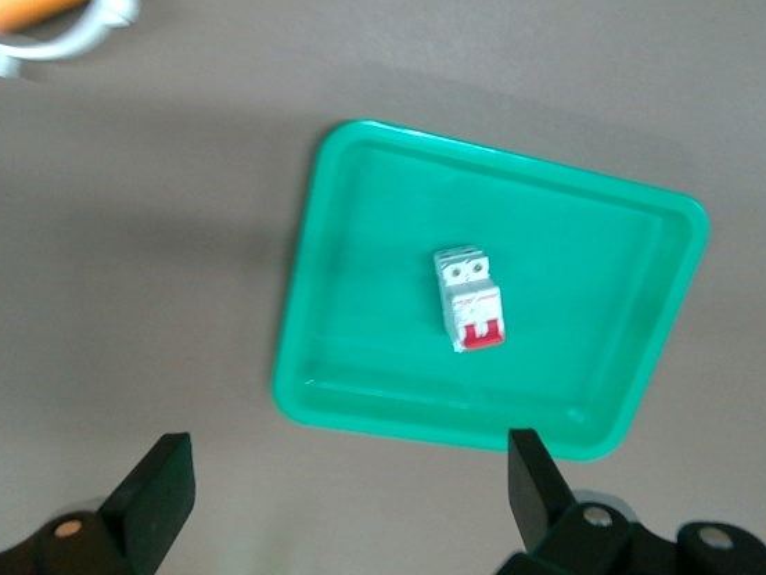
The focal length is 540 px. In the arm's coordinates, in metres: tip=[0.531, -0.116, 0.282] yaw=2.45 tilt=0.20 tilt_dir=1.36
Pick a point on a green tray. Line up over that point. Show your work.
Green tray: pixel (593, 252)
Going straight down, the gripper lands at: (335, 218)
Offset right in the image ≈ 0.226 m
Offset up in the image ≈ -0.040 m
Image right, in the arm's axes = (cos(yaw), sin(yaw)) = (cos(2.45), sin(2.45)) = (-0.770, 0.638)
Image up, in the arm's axes = (-sin(yaw), cos(yaw)) = (-0.638, -0.770)
Move = offset right × image right + offset up × image up = 0.226 × (-0.770, 0.638) + (-0.040) × (-0.638, -0.770) = (-0.149, 0.175) m
New position = tip + move = (0.531, -0.116) + (-0.149, 0.175) = (0.382, 0.059) m
Length of the move = √((-0.149)² + 0.175²) = 0.230 m
Already lined up (within 0.02 m)? 0.230 ≥ 0.02, so no
